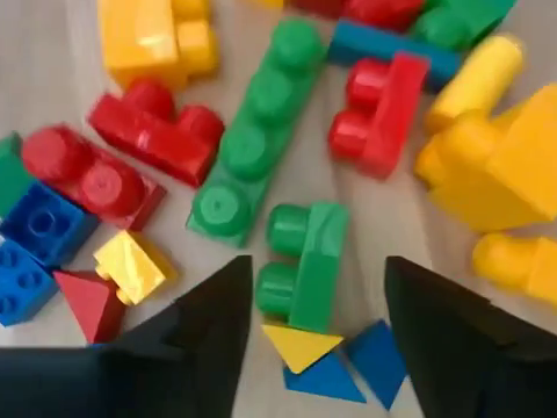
Give me the depth of the point at (272, 318). Give it in cm. Answer in JSON.
Answer: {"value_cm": 20.0}
Is the point at (58, 17) more than 37 centimetres from where the picture was taken? Answer in JSON.
Answer: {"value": false}
For the log: distance between the point at (84, 216) and the point at (4, 367)? Give it in cm. Answer in JSON.
Answer: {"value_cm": 17.3}
Of the point at (4, 367) and the point at (84, 216), which has the smaller depth? Answer in JSON.
Answer: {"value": "point at (4, 367)"}
What's the z-distance of the point at (381, 173) from the camera? Give it in cm. Answer in JSON.
Answer: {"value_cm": 20.4}
need distance the point at (199, 145) to the point at (545, 249)
Give it in cm. Answer in JSON.
Answer: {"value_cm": 18.5}
